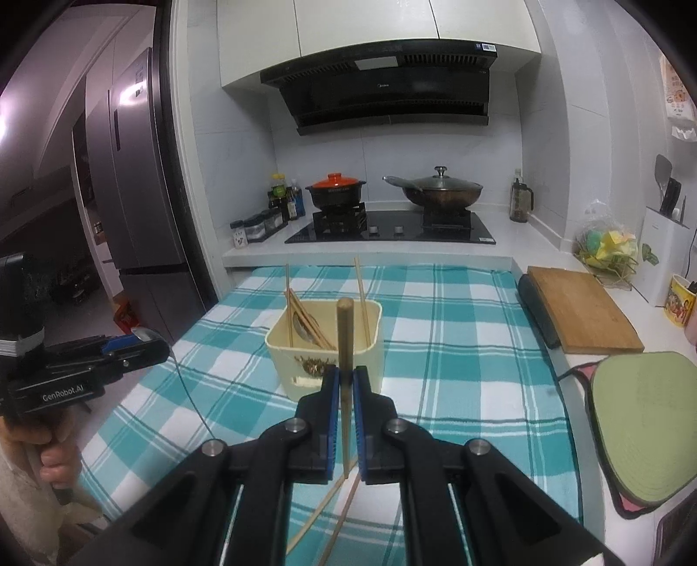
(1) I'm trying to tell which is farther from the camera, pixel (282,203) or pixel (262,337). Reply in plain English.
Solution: That's pixel (282,203).
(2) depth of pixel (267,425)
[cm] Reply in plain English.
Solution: Estimated at 38.2 cm.
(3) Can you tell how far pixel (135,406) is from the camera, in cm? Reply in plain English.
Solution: It's about 41.0 cm away.
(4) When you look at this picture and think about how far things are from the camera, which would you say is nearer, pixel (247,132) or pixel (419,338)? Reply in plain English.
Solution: That's pixel (419,338).
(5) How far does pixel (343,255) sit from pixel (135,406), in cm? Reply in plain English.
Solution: It's about 71.0 cm.
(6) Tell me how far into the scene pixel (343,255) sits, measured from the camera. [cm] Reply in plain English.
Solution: Maybe 82.6 cm.
